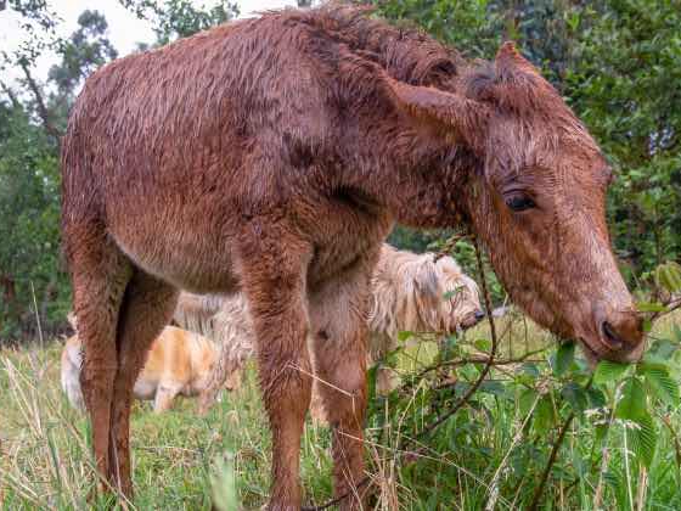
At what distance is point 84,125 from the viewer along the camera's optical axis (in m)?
3.16

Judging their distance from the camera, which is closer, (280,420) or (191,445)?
(280,420)

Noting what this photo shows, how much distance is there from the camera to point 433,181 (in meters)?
2.04

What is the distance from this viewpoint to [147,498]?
2650mm

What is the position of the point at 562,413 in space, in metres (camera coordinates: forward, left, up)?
(2.21, -0.75, -0.53)

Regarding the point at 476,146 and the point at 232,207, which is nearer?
the point at 476,146

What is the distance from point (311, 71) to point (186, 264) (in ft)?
2.90

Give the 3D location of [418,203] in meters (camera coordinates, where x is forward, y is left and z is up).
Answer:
(2.09, -0.25, 0.16)

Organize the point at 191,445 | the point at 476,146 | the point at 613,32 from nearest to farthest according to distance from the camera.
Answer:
the point at 476,146, the point at 191,445, the point at 613,32

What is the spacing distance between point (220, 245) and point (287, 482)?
85cm

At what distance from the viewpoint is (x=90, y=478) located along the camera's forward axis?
2883 millimetres

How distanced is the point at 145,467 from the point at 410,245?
9.17 metres

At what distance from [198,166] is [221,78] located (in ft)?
1.14

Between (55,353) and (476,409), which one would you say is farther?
(55,353)

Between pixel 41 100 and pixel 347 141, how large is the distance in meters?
19.5

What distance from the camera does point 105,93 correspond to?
10.2ft

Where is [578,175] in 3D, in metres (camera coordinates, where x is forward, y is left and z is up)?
(1.68, -0.61, 0.20)

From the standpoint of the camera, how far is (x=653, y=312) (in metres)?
1.61

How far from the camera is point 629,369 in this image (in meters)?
1.57

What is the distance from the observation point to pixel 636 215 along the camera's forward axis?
7.25 meters

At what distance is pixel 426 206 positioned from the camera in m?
2.08

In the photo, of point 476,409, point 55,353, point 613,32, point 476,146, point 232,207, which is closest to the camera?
point 476,146

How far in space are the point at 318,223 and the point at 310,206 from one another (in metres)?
0.07
